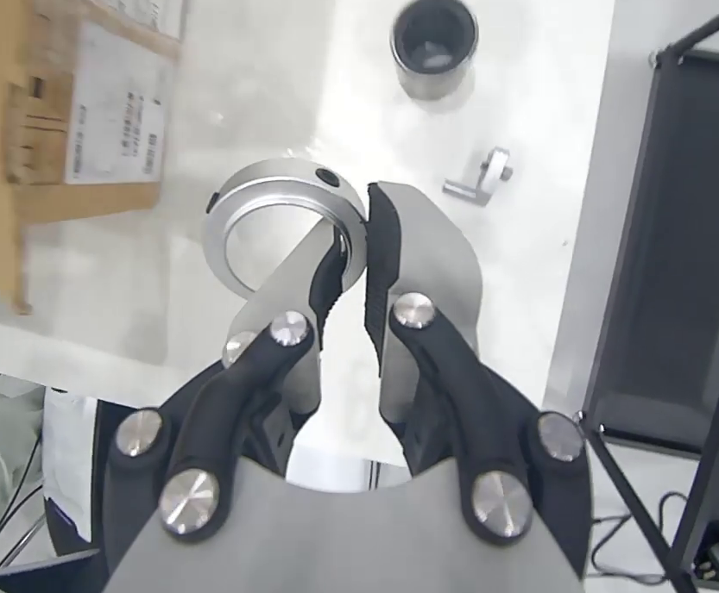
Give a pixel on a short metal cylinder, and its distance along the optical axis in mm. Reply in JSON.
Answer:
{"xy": [433, 50], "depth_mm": 261}

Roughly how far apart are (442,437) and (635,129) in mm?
966

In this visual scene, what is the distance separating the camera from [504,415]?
7.5cm

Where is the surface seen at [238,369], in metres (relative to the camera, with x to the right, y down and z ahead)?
(-0.024, 0.014, 0.084)

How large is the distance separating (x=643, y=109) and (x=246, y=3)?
2.770 feet

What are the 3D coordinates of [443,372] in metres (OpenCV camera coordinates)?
(0.015, 0.014, 0.081)

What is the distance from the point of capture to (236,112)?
31.4cm

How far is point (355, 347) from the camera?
1.164ft

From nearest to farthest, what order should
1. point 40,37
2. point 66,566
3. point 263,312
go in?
1. point 263,312
2. point 40,37
3. point 66,566

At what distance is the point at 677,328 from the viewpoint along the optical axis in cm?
81.1

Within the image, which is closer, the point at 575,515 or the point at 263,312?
the point at 575,515

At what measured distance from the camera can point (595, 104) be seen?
0.886 feet

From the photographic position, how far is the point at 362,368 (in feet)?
1.18

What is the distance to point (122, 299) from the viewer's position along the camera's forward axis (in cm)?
37.8

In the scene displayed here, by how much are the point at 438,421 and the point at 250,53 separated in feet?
1.06

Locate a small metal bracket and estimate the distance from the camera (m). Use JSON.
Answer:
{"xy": [496, 168], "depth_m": 0.272}

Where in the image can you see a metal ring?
(276, 211)

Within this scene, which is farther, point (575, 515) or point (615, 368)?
point (615, 368)

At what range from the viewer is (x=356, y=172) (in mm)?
313

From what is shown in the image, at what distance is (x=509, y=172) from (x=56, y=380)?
18.01 inches
